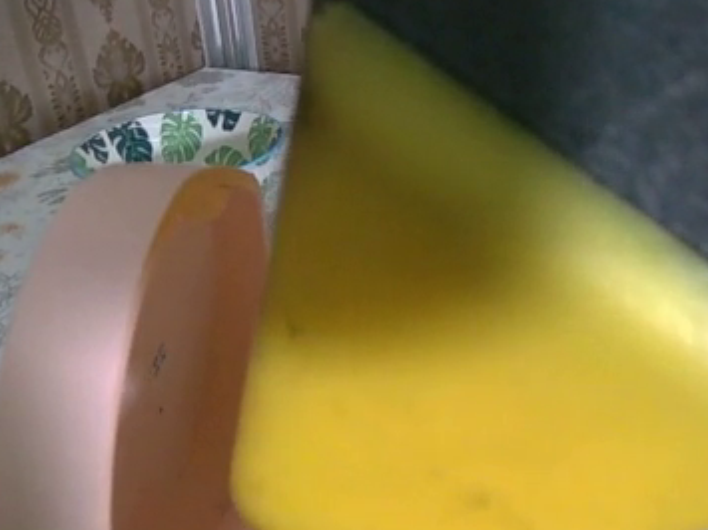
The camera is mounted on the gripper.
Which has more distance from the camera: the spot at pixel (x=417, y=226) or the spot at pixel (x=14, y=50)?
The spot at pixel (x=14, y=50)

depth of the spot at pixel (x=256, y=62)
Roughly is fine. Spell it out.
Thirty-four inches

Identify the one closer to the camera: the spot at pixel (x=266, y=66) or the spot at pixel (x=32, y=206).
The spot at pixel (x=32, y=206)

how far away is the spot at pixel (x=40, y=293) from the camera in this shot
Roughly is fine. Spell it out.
Two inches

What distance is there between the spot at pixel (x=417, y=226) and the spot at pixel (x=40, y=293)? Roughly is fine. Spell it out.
One inch

